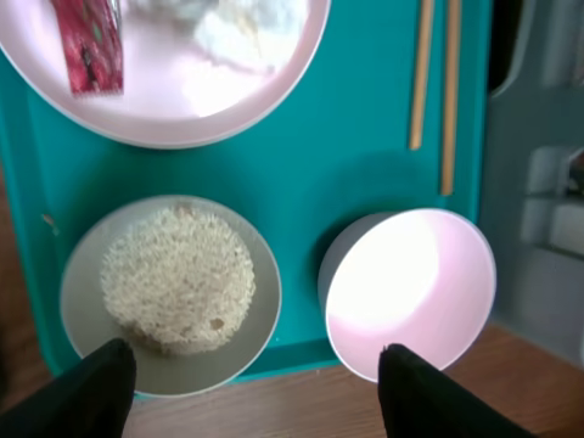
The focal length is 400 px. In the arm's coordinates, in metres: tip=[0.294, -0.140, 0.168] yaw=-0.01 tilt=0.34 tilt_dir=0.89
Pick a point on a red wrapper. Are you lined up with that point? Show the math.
Red wrapper: pixel (94, 38)
Spot straight below the gripper: (203, 226)
Error right in the picture ≈ -0.057 m
Error up in the picture ≈ 0.105 m
Picture right, in the arm's axes = (cos(yaw), sin(yaw)) = (cos(-0.01), sin(-0.01)) = (1.000, -0.010)
Picture up, in the arm's axes = (-sin(yaw), cos(yaw)) = (0.010, 1.000)
Move = error right × picture right + error up × picture up = -0.057 × (1.000, -0.010) + 0.105 × (0.010, 1.000) = (-0.056, 0.106) m
Goal = tip + move = (0.294, -0.140) + (-0.056, 0.106) = (0.238, -0.034) m
Distance to move = √((-0.056)² + 0.106²) = 0.120 m
Lined up (within 0.02 m)? 0.120 ≥ 0.02, so no
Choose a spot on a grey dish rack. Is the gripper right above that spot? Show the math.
Grey dish rack: pixel (556, 114)
Spot straight below the gripper: (203, 226)
Error right in the picture ≈ 0.202 m
Error up in the picture ≈ 0.071 m
Picture right, in the arm's axes = (cos(yaw), sin(yaw)) = (cos(-0.01), sin(-0.01)) = (1.000, -0.010)
Picture up, in the arm's axes = (-sin(yaw), cos(yaw)) = (0.010, 1.000)
Move = error right × picture right + error up × picture up = 0.202 × (1.000, -0.010) + 0.071 × (0.010, 1.000) = (0.203, 0.069) m
Goal = tip + move = (0.294, -0.140) + (0.203, 0.069) = (0.497, -0.071) m
Distance to move = √(0.203² + 0.069²) = 0.214 m
Lined up (within 0.02 m)? 0.214 ≥ 0.02, so no
